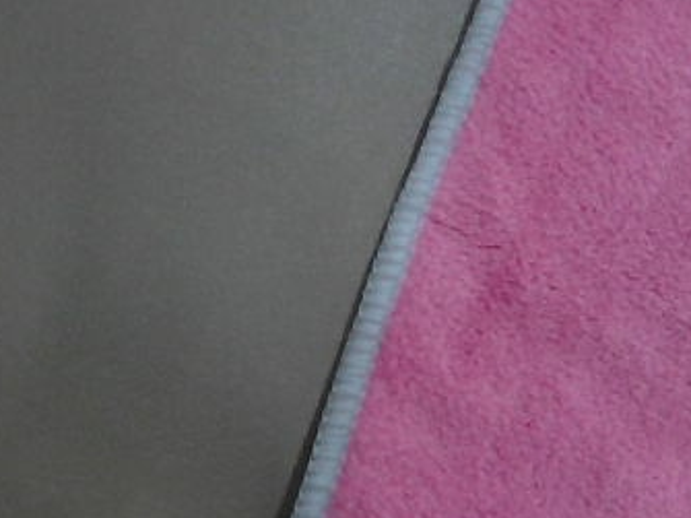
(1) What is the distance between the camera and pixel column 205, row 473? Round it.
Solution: roughly 17 centimetres
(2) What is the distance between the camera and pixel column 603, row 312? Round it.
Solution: roughly 21 centimetres
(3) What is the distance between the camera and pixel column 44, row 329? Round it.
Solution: roughly 15 centimetres
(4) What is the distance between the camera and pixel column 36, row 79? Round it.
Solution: roughly 16 centimetres
